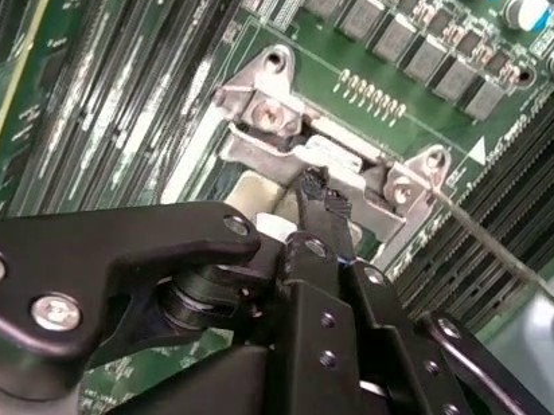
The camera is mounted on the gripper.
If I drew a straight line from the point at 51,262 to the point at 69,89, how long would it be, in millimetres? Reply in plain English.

The point at 51,262 and the point at 69,89 are 86 mm apart.

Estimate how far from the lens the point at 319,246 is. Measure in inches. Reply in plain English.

Looking through the camera, the point at 319,246 is about 5.0 in away.

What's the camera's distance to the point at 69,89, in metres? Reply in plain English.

From the viewpoint of this photo, the point at 69,89 is 0.148 m away.

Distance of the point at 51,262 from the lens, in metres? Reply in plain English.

Seen from the camera, the point at 51,262 lies at a depth of 0.076 m.

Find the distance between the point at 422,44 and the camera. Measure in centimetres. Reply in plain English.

Measured from the camera, the point at 422,44 is 13.9 cm away.

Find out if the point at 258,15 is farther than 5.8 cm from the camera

Yep

